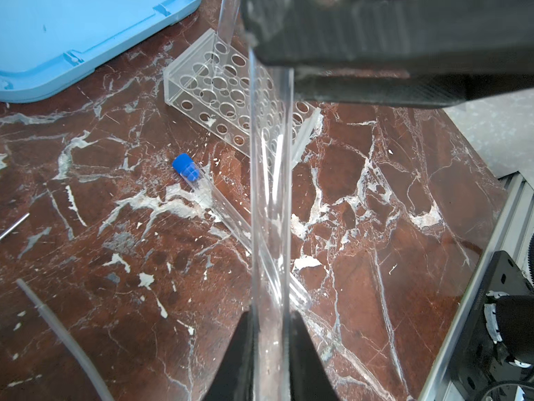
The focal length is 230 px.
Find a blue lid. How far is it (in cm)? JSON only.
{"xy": [184, 164], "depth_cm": 19.4}
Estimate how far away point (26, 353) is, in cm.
13.4
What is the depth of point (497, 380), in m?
0.234
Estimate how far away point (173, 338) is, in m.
0.161
